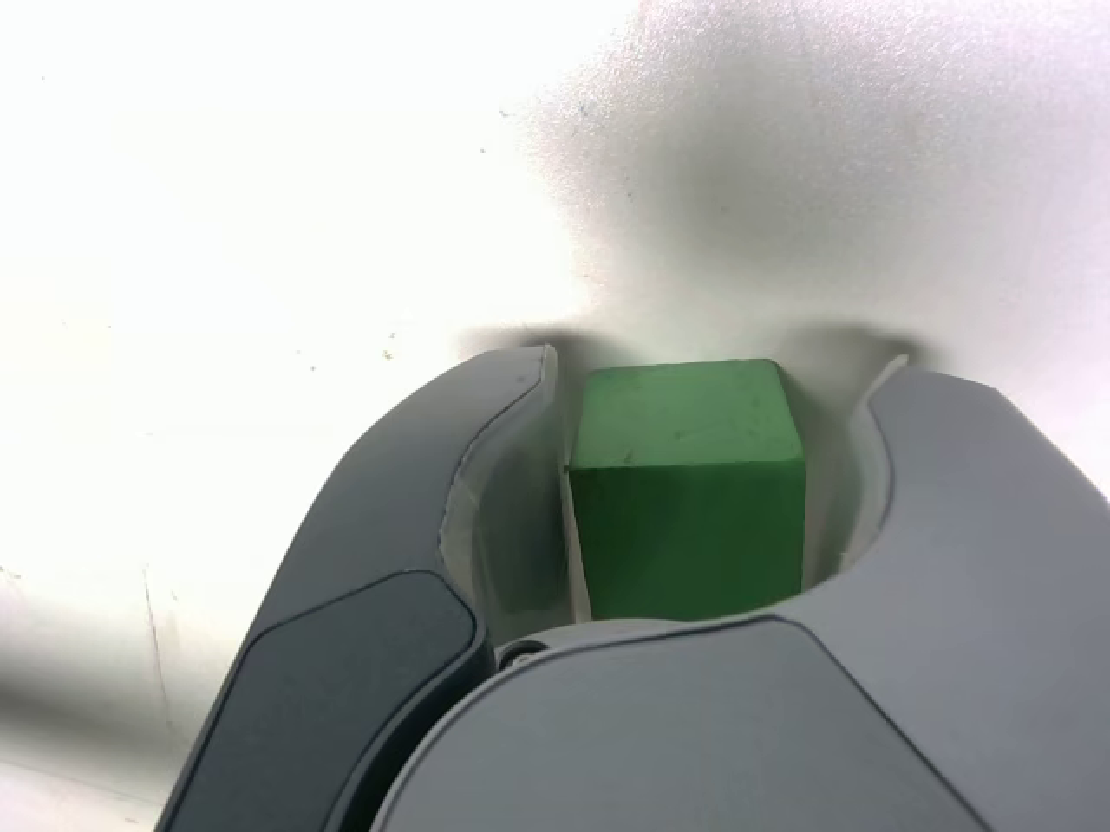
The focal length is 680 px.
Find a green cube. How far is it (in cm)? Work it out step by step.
Position in the image: (687, 467)
Opposite edges: (574, 499), (804, 483)
Apparent span = √((804 − 574)² + (499 − 483)²) = 231 px
True span ≈ 3.9 cm
Depth = focal length × true span ÷ apparent span = 680 × 3.9 ÷ 231 = 11.5 cm
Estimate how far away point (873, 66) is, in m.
0.116
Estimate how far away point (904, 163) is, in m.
0.122
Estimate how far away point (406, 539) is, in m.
0.080
